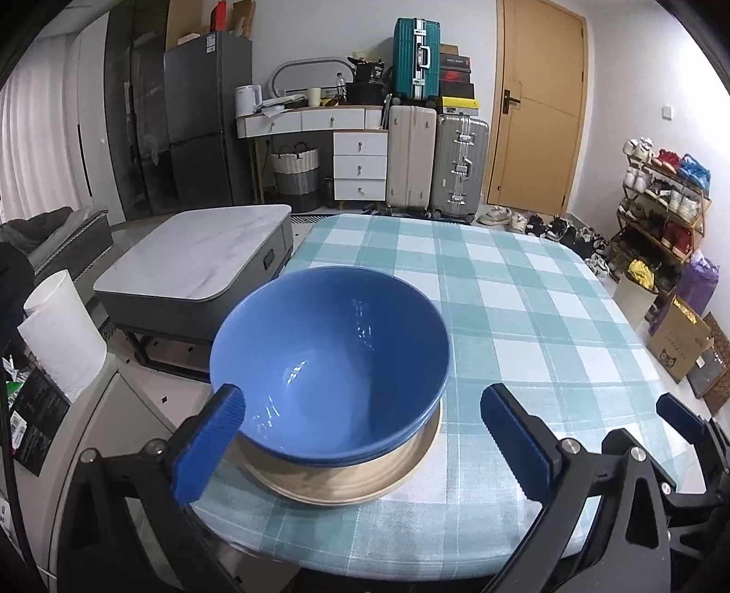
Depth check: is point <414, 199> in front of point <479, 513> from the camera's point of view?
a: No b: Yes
a

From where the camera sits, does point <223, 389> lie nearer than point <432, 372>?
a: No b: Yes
b

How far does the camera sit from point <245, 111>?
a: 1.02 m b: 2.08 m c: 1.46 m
c

